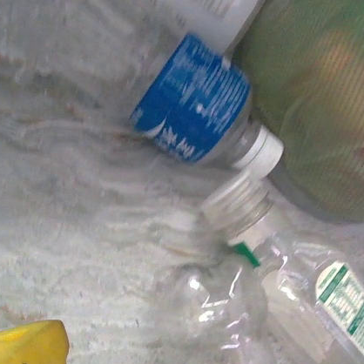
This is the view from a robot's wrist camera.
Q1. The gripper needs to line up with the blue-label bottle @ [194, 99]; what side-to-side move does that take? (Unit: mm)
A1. Left: 13 mm.

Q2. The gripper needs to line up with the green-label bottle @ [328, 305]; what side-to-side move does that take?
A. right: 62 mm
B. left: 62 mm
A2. A

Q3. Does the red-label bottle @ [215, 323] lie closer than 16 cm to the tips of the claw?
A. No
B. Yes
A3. B

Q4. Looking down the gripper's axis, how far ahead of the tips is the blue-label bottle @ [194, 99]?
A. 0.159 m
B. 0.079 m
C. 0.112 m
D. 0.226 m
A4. C

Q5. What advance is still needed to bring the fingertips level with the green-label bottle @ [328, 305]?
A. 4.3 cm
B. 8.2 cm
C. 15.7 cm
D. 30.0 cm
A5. B

